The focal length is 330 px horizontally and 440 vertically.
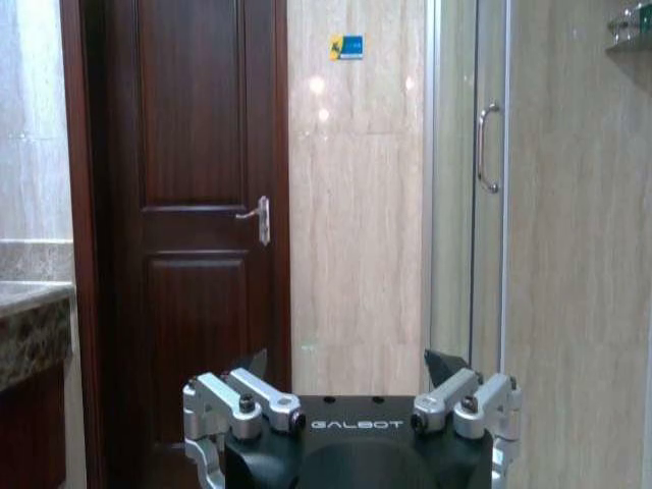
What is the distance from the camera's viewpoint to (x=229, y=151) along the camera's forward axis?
1358mm

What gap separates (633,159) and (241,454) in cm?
170.6

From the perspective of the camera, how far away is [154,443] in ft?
4.650

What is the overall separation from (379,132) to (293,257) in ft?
1.592

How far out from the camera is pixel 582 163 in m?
1.272

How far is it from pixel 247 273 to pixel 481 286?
35.58 inches

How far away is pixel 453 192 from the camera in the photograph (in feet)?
4.065

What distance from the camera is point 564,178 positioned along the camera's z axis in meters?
1.275

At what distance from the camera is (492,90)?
2.672ft

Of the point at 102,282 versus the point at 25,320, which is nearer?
the point at 25,320

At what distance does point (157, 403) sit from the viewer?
1409 mm

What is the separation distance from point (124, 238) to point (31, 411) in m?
0.542

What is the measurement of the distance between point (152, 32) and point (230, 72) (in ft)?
1.108

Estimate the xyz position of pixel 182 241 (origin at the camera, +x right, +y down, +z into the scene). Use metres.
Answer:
(-0.600, -0.016, 1.375)

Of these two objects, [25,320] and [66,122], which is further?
[66,122]

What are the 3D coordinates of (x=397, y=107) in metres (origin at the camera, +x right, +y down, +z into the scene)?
(0.271, -0.401, 1.260)

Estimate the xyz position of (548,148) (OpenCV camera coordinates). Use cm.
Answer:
(86.0, -28.7, 126.9)

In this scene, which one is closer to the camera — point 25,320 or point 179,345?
point 25,320

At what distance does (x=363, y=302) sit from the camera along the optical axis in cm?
128.8

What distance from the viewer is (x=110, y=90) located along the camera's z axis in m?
1.340

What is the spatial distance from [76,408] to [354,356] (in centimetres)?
110.9
